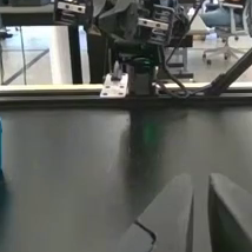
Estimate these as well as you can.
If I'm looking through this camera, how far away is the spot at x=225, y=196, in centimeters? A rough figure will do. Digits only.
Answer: 9
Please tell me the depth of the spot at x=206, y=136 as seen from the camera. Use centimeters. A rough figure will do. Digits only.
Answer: 59
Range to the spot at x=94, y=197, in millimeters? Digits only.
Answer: 444
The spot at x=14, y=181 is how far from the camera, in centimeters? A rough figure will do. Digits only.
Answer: 49
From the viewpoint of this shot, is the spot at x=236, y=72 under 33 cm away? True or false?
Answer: False.
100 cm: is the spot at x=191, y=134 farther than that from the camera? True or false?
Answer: False.
